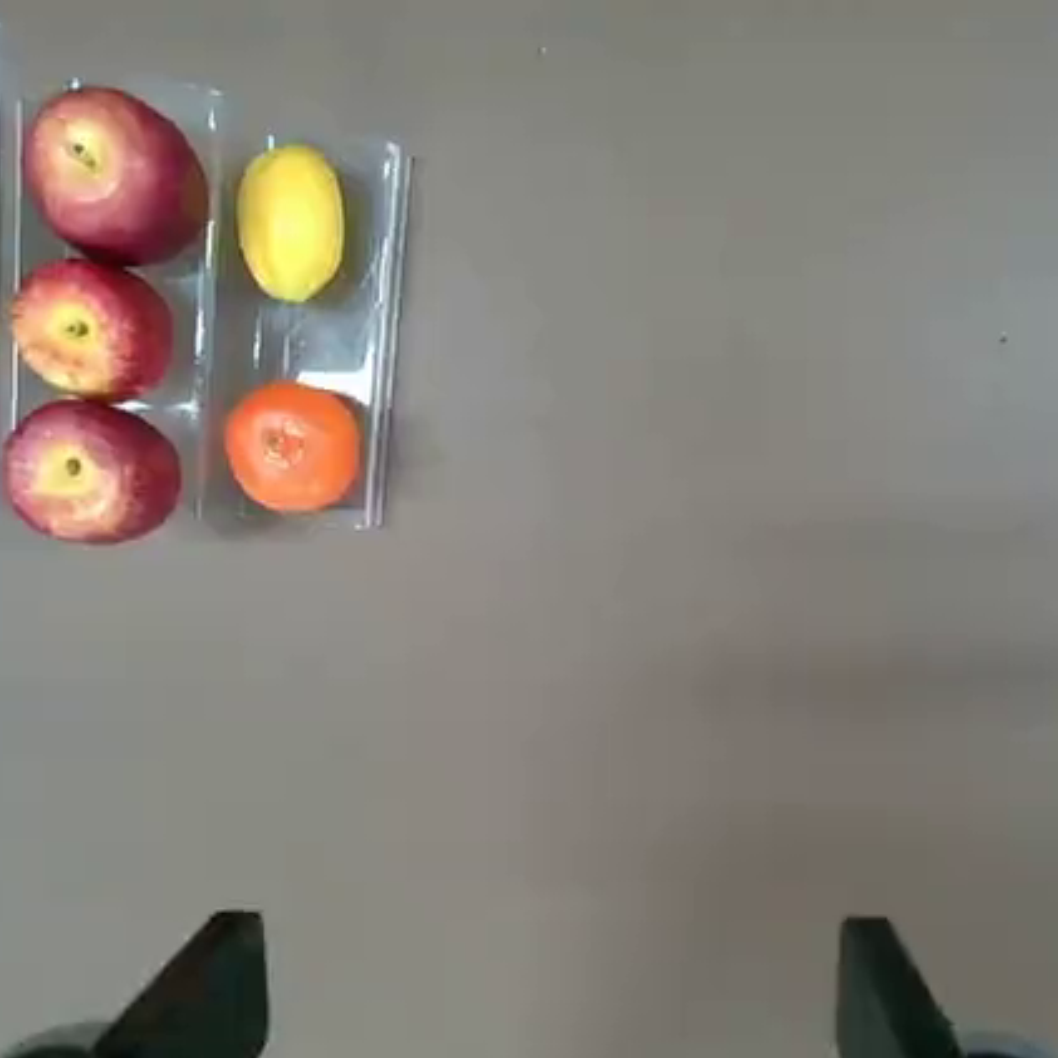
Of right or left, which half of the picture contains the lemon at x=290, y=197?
left

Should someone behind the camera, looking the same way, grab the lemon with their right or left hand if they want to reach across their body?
right

